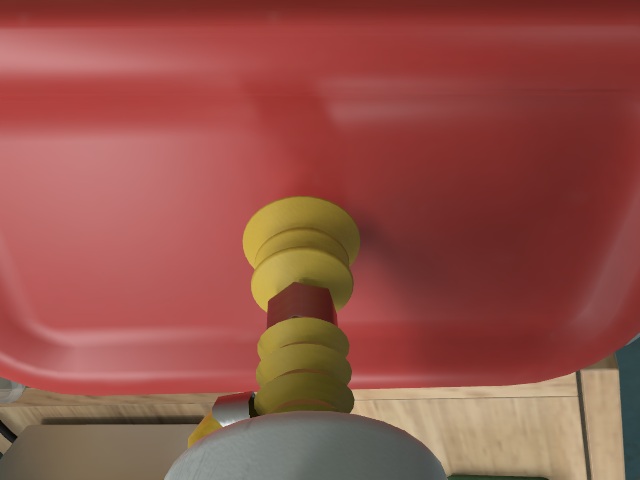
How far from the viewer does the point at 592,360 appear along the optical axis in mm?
147

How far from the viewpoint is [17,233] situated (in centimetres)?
12.0

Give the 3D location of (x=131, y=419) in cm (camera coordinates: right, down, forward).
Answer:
(-13.4, 12.7, 41.6)

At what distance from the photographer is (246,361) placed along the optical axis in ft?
0.474

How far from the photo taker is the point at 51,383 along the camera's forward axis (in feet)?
0.478

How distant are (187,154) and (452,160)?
5.0 centimetres

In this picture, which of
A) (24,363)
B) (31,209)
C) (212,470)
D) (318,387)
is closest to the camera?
(212,470)

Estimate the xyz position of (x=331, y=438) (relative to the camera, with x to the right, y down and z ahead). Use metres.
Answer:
(0.001, 0.023, 0.067)

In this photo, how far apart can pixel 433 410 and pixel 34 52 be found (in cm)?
29.6

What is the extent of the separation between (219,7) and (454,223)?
63 millimetres

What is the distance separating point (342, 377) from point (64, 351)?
0.081 meters

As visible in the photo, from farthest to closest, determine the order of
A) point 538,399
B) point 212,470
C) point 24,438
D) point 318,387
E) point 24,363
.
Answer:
point 24,438, point 538,399, point 24,363, point 318,387, point 212,470

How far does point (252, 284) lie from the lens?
0.371 ft

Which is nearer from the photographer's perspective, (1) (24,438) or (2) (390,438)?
(2) (390,438)

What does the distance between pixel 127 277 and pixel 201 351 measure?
28 millimetres

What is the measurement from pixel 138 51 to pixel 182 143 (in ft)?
0.065

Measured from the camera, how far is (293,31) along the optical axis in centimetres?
9.2

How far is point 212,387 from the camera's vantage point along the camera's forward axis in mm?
149

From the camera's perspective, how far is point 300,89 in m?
0.098

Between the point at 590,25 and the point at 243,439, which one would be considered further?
the point at 590,25

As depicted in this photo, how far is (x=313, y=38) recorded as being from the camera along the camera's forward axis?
0.092 metres

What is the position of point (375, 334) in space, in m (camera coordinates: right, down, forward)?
(0.014, 0.023, 0.144)

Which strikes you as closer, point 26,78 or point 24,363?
point 26,78
